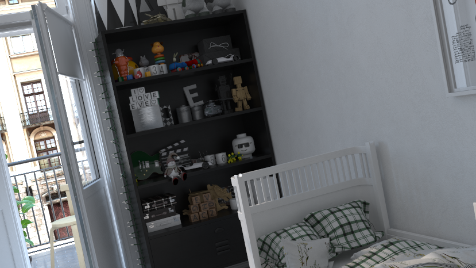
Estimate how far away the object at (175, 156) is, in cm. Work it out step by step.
Edge pixels: (172, 143), (179, 174)
Actual span ≈ 20.2 cm
Span in pixels = √((179 − 172)² + (174 − 143)²) = 32 px
Focal length ≈ 510 px
Distance from the camera = focal length × actual span / span in pixels = 510 × 20.2 / 32 = 321.9 cm
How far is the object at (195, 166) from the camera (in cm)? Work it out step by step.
Edge pixels: (178, 167), (209, 164)
Actual span ≈ 19.3 cm
Span in pixels = √((209 − 178)² + (167 − 164)²) = 31 px
Distance from the camera = focal length × actual span / span in pixels = 510 × 19.3 / 31 = 317.5 cm
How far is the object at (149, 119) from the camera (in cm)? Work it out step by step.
Edge pixels: (133, 121), (161, 116)
Actual span ≈ 17.3 cm
Span in pixels = √((161 − 133)² + (121 − 116)²) = 28 px
Distance from the camera = focal length × actual span / span in pixels = 510 × 17.3 / 28 = 315.1 cm
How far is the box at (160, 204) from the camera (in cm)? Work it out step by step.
Edge pixels: (141, 206), (175, 198)
Actual span ≈ 21.9 cm
Span in pixels = √((175 − 141)² + (206 − 198)²) = 35 px
Distance from the camera = focal length × actual span / span in pixels = 510 × 21.9 / 35 = 319.1 cm
